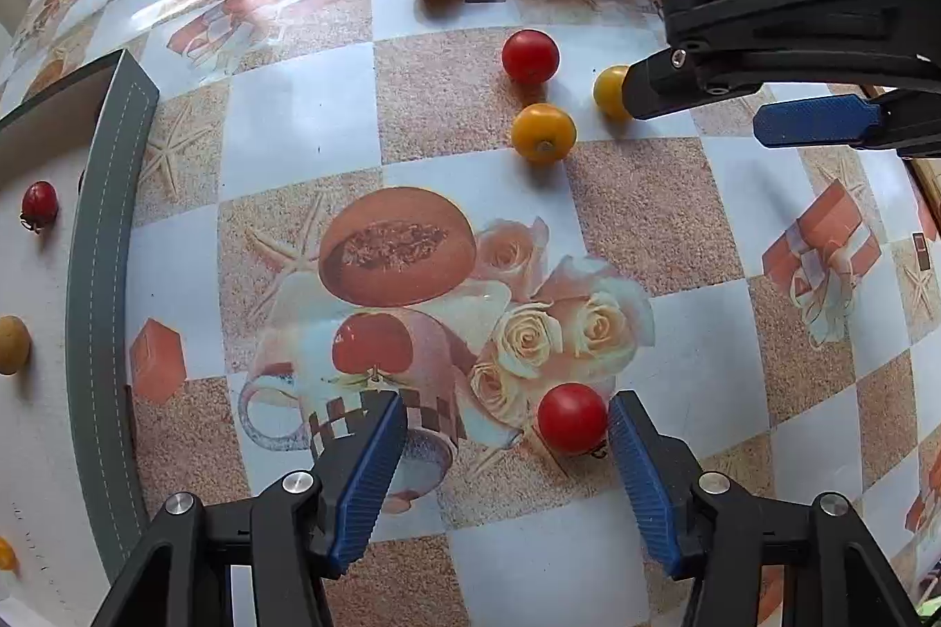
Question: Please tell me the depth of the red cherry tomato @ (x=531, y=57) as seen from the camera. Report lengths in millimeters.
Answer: It's 142 millimeters away.

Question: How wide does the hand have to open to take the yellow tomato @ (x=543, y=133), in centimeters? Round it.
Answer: About 2 centimeters, judging by the image.

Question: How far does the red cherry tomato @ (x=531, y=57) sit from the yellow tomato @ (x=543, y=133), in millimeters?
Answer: My estimate is 35 millimeters.

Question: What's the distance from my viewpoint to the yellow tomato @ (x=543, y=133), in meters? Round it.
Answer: About 0.14 meters.

